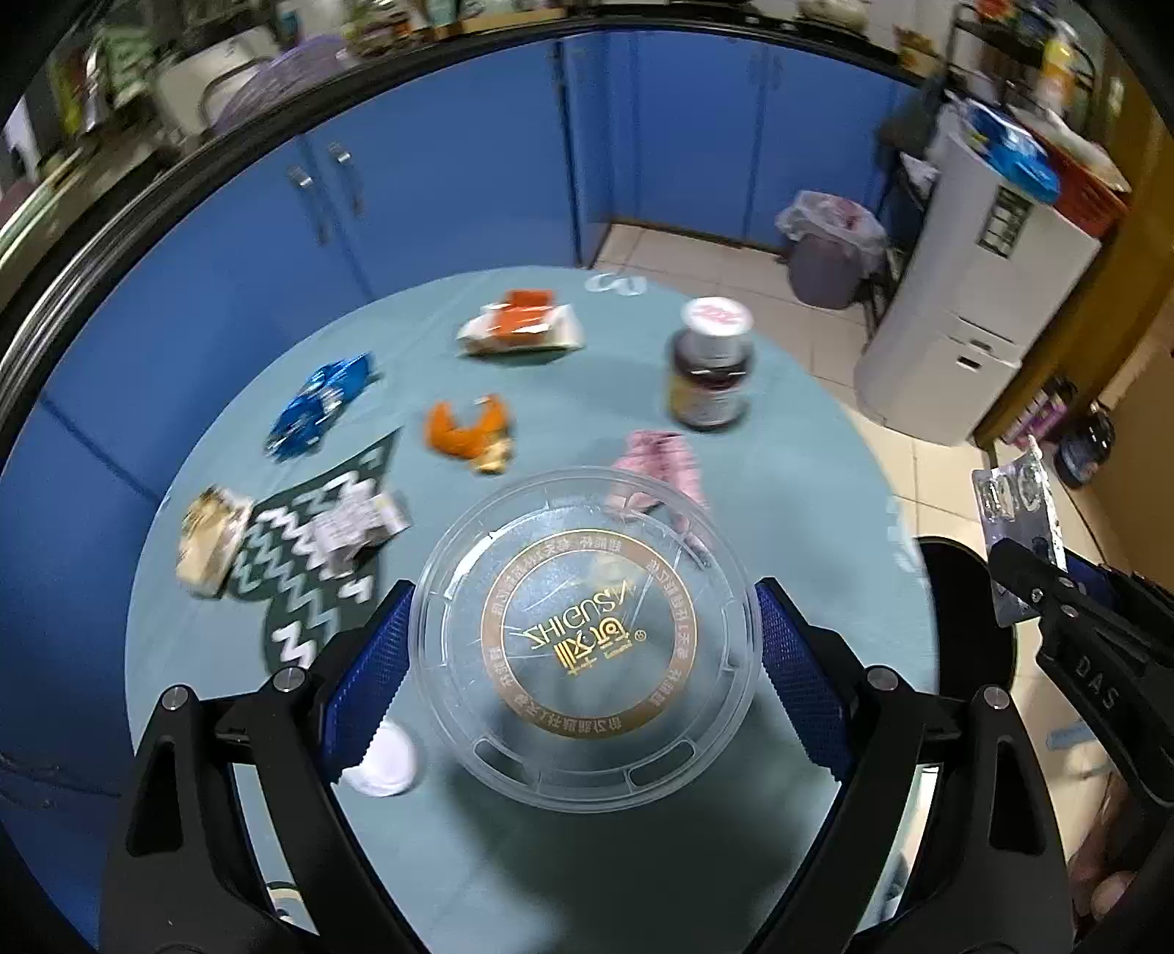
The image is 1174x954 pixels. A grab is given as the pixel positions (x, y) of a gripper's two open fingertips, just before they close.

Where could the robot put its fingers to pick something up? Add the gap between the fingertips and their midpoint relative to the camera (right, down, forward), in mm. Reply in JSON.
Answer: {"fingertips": [[423, 425], [521, 454]], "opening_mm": 69, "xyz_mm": [-67, -19, 255]}

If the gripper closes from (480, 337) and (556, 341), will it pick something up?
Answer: No

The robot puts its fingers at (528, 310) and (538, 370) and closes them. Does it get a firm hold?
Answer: Yes

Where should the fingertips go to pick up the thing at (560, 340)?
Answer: [[453, 339], [581, 322]]

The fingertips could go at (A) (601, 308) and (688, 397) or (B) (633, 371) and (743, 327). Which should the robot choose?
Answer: B

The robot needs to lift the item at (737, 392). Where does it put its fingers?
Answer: [[643, 390], [764, 336]]

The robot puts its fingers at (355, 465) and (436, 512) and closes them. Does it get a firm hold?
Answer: No

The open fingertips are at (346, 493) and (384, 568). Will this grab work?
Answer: Yes

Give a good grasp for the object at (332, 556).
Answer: [[309, 572], [415, 493]]

